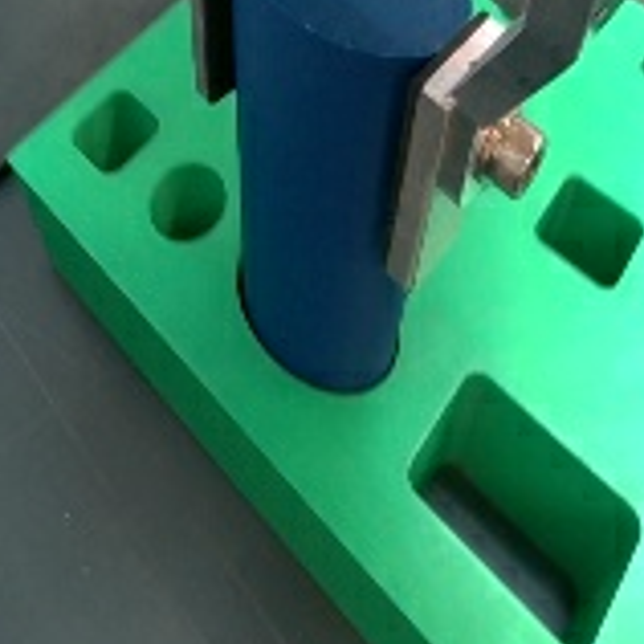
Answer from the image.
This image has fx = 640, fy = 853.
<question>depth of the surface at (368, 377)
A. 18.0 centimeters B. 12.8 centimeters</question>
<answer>A</answer>
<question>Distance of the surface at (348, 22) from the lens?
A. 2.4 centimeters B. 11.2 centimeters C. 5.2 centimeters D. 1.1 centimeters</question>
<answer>B</answer>
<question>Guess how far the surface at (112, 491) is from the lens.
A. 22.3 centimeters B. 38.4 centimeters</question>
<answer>A</answer>
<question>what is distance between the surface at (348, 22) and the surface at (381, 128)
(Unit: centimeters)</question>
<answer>1.6 centimeters</answer>
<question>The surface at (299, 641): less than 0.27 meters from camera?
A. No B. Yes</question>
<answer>B</answer>
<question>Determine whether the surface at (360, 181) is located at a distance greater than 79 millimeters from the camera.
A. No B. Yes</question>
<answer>B</answer>
